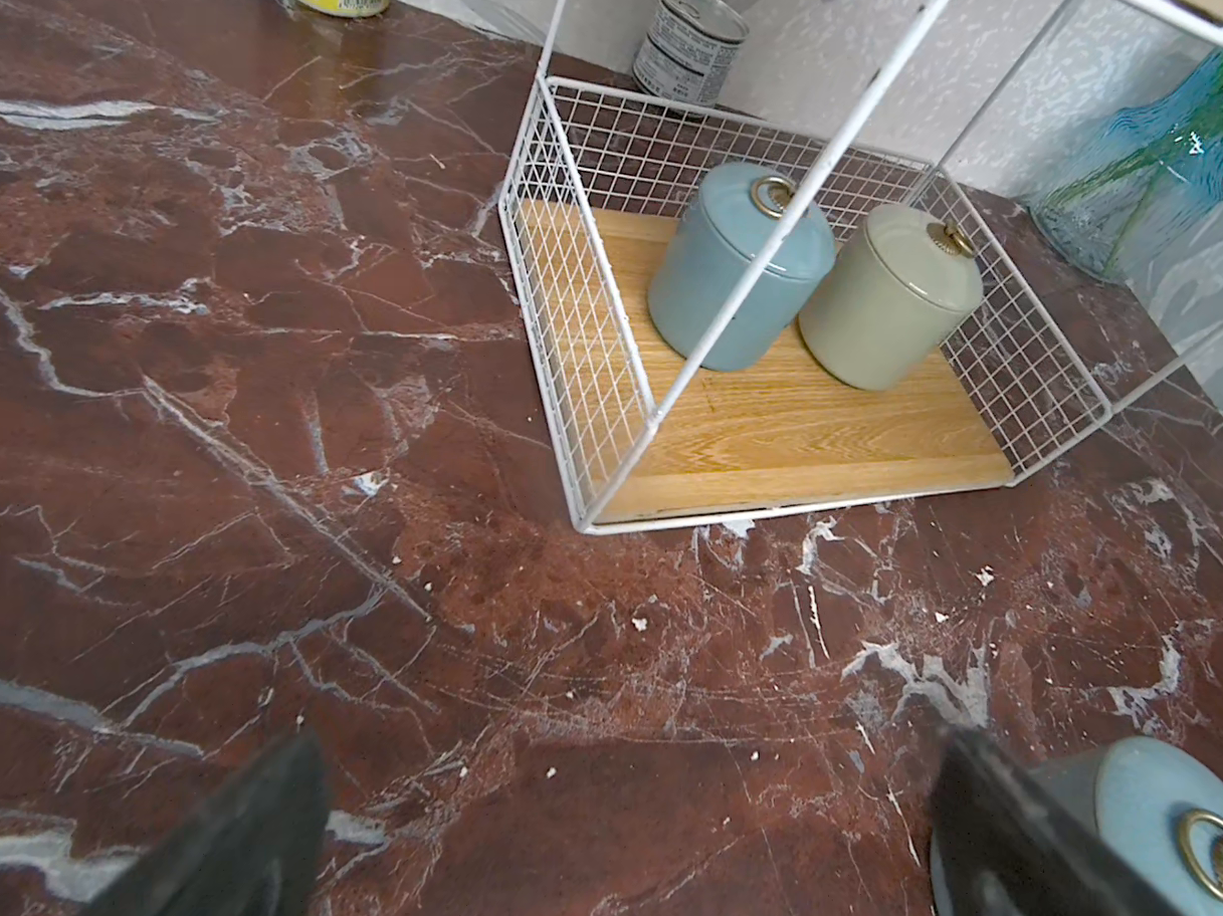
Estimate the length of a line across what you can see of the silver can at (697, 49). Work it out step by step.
Physical size ≈ 6.7 cm
Opposite edges: (648, 31), (731, 63)
Size in the image = √((731 − 648)² + (63 − 31)²) = 89 px
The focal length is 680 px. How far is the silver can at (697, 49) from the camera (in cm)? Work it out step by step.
Distance from the camera = focal length × physical size / size in the image = 680 × 6.7 / 89 = 51.2 cm
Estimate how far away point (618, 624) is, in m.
0.28
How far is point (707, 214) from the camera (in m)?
0.32
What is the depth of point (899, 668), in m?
0.32
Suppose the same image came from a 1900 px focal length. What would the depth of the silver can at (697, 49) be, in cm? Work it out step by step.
Distance from the camera = focal length × physical size / size in the image = 1900 × 6.7 / 89 = 143.0 cm
